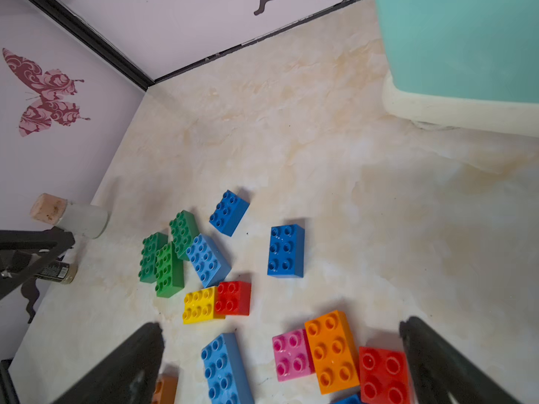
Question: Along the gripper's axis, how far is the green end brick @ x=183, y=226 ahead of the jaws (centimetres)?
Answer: Roughly 24.7 centimetres.

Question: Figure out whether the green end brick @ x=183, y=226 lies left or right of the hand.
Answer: Left.

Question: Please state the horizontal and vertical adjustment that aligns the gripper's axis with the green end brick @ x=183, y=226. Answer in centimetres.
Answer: Left by 15.0 centimetres and down by 11.6 centimetres.

